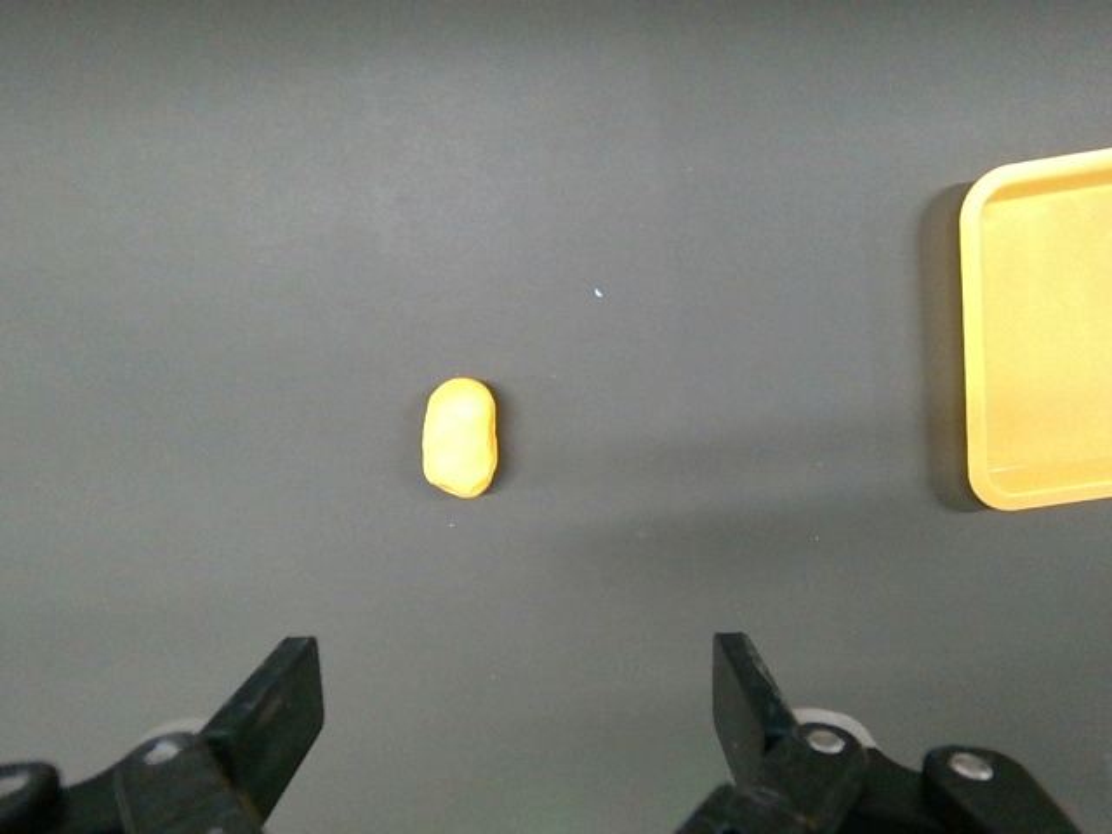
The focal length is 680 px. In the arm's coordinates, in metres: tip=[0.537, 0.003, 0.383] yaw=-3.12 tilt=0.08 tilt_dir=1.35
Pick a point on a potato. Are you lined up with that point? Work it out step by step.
Potato: at (461, 435)
Spot straight below the gripper: (558, 421)
Error right in the image ~ -0.071 m
Error up in the image ~ 0.000 m
Image right, in the arm's axes = (cos(yaw), sin(yaw)) = (cos(-3.12), sin(-3.12)) = (-1.000, -0.022)
Image up, in the arm's axes = (-sin(yaw), cos(yaw)) = (0.022, -1.000)
Move = error right * image right + error up * image up = -0.071 * (-1.000, -0.022) + 0.000 * (0.022, -1.000) = (0.071, 0.002) m
Target = tip + move = (0.537, 0.003) + (0.071, 0.002) = (0.608, 0.005) m
Distance to move = sqrt(0.071**2 + 0.002**2) = 0.071 m
Lined up (within 0.02 m)? 0.071 >= 0.02, so no
